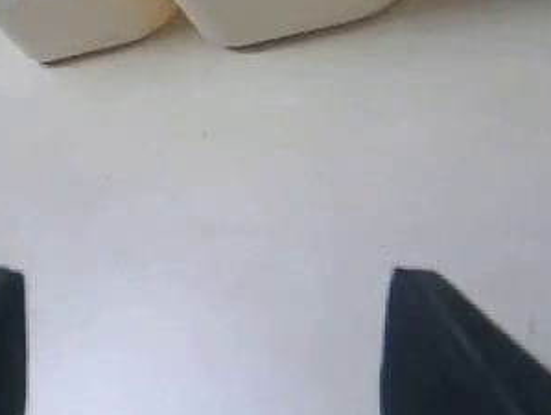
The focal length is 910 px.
### From this vantage point, how far off is the surface at [362, 218]?
41.8 centimetres

### what's the real distance the surface at [362, 218] to the surface at [159, 74]
21.9 centimetres

### Out of the surface at [159, 74] and the surface at [454, 358], which one is the farther away?
The surface at [159, 74]

### What's nearer the camera in this picture, the surface at [159, 82] or the surface at [445, 13]?
The surface at [445, 13]

### Let me know whether the surface at [450, 190] is farther from the camera than 25 centimetres. (yes/no)
Yes

### Between the surface at [454, 358] and the surface at [413, 412], what's the distance?
1.6 centimetres

### Estimate the camera's range to the surface at [413, 412].
11.1 centimetres

